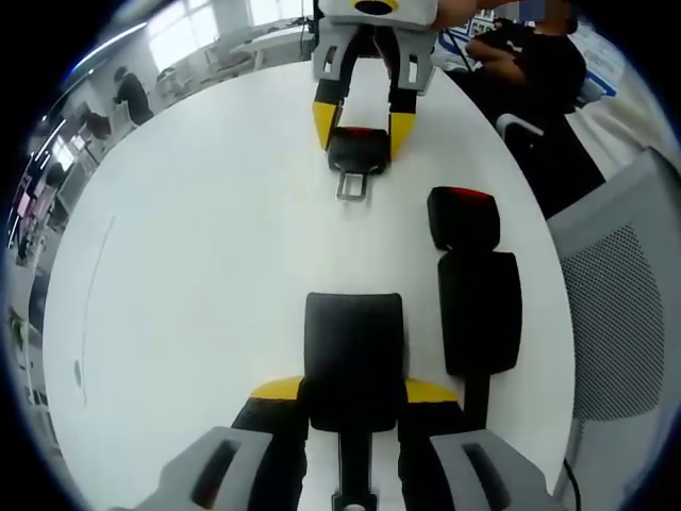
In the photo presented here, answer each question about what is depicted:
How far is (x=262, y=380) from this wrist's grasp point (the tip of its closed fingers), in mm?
55

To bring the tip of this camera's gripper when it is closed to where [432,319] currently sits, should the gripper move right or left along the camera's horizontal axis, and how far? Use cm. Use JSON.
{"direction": "right", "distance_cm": 4.9}

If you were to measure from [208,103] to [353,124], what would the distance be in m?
0.307

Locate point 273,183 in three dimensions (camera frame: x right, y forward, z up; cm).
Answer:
(-6.1, 17.0, 7.2)

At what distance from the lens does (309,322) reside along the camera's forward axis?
0.106 m

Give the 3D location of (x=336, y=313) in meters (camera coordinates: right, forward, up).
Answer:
(-0.005, 0.108, -0.021)

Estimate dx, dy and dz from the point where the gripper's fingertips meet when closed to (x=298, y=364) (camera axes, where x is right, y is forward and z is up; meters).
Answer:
(-0.032, 0.005, 0.004)

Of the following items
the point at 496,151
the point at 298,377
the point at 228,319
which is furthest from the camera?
the point at 496,151

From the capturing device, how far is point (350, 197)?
0.535 ft

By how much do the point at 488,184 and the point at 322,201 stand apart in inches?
6.18

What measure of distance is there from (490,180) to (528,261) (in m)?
0.088

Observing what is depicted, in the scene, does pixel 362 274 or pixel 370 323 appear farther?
pixel 362 274

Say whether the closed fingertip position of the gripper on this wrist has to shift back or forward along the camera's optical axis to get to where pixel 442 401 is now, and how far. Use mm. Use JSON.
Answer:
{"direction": "back", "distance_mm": 39}

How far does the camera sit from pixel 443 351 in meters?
0.123

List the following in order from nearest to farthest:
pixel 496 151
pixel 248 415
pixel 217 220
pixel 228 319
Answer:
pixel 248 415 < pixel 228 319 < pixel 217 220 < pixel 496 151

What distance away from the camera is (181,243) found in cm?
15.1

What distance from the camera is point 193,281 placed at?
0.138 meters

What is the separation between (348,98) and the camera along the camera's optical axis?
0.775 feet

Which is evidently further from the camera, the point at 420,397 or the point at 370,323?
the point at 370,323

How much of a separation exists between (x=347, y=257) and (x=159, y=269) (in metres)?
0.161

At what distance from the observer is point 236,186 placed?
170 millimetres

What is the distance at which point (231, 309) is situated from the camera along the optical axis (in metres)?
0.131

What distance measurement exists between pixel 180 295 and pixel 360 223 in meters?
0.145

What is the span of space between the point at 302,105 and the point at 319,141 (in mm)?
99

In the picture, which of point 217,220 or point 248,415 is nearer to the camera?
point 248,415

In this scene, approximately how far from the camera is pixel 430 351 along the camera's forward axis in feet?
0.405

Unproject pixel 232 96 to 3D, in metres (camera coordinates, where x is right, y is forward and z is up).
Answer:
(-0.201, 0.265, 0.304)
